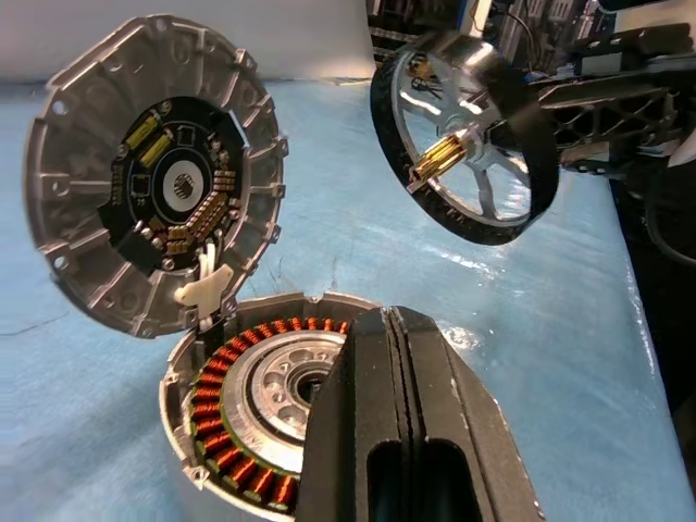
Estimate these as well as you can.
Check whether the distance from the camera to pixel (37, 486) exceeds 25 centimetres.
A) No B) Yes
A
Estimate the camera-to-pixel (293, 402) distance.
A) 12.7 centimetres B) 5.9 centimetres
A
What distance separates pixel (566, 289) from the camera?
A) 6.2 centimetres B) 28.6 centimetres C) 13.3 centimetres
B
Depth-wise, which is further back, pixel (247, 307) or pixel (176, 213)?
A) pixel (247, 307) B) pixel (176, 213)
A
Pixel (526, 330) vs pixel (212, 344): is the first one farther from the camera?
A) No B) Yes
B
